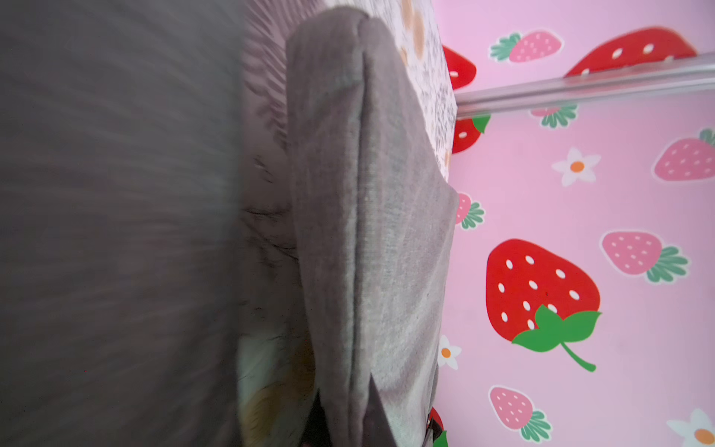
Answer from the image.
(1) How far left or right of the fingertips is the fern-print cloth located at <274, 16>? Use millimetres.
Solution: 31 mm left
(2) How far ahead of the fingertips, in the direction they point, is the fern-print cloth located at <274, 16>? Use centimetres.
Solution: about 6.7 cm
